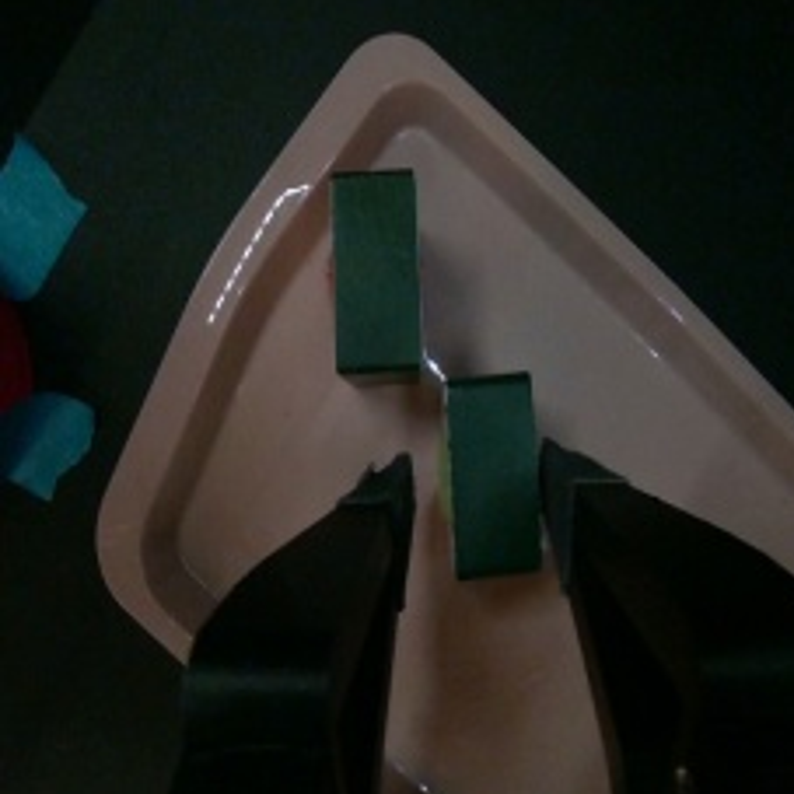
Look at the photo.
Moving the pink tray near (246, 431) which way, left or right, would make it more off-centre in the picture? left
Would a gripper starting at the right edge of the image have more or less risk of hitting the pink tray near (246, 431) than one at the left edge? less
